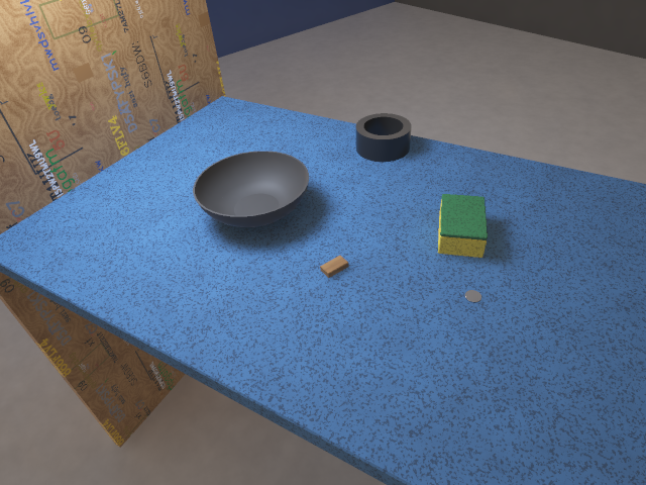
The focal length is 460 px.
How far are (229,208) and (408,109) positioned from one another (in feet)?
6.605

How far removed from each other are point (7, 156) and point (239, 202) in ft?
1.259

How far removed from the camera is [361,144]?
2.879ft

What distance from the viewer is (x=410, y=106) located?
2.593m

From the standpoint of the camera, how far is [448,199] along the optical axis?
2.328ft

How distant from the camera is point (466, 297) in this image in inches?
24.00

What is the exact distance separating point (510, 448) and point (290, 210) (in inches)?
17.15

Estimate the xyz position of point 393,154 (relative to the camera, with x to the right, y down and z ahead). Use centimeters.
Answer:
(13.3, -16.8, 86.7)

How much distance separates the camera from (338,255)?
68.9cm

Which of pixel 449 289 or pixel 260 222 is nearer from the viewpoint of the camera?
pixel 449 289

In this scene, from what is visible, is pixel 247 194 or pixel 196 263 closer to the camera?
pixel 196 263

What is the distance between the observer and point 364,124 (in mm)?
899

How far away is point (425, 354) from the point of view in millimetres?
550

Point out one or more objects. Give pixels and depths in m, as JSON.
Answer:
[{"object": "bowl", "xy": [251, 188], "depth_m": 0.824}, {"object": "block", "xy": [334, 266], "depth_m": 0.658}, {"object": "sponge", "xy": [462, 225], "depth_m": 0.661}]

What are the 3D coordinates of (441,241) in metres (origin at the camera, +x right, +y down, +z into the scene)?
(0.172, -0.001, 0.661)

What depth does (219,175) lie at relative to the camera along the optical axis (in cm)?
80.7

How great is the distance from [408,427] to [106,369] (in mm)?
856

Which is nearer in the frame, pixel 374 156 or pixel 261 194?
pixel 261 194
